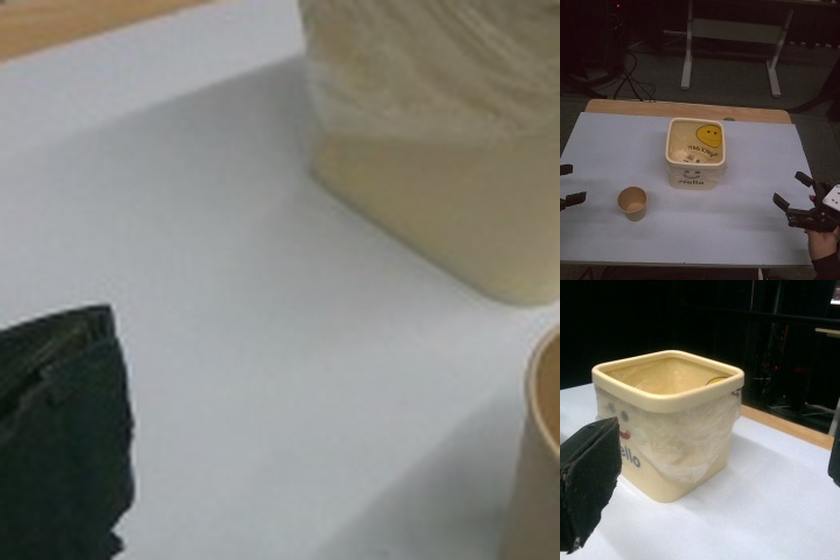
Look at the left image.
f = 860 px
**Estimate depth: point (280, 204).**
Estimated at 39.4 centimetres.

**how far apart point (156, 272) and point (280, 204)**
Close to 6.9 centimetres.

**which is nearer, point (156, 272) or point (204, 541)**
Point (204, 541) sits closer.

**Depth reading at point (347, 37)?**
It's 33.3 centimetres away.

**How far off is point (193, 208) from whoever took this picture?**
Point (193, 208) sits about 38.8 centimetres away.

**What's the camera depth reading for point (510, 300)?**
I'd estimate 34.6 centimetres.

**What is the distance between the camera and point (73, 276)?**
It's 35.3 centimetres away.

